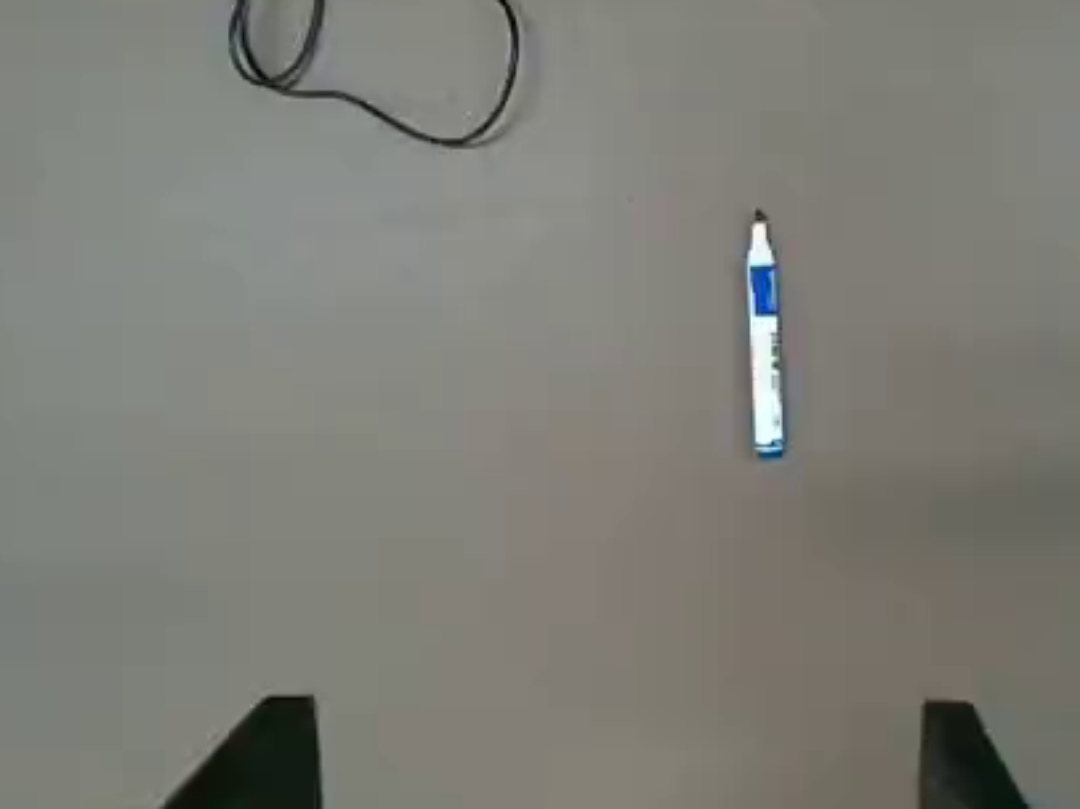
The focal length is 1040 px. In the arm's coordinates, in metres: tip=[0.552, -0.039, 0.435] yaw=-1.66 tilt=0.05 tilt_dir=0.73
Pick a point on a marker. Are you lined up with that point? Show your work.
Marker: at (762, 262)
Going straight down, the gripper lands at: (707, 401)
Offset right in the image: about 0.030 m
Offset up in the image: about 0.077 m
Image right, in the arm's axes = (cos(yaw), sin(yaw)) = (cos(-1.66), sin(-1.66)) = (-0.089, -0.996)
Image up, in the arm's axes = (-sin(yaw), cos(yaw)) = (0.996, -0.089)
Move = offset right * image right + offset up * image up = 0.030 * (-0.089, -0.996) + 0.077 * (0.996, -0.089) = (0.074, -0.037) m
Target = tip + move = (0.552, -0.039) + (0.074, -0.037) = (0.626, -0.076) m
Distance to move = sqrt(0.074^2 + (-0.037)^2) = 0.083 m
Lined up (within 0.02 m)? 0.083 >= 0.02, so no
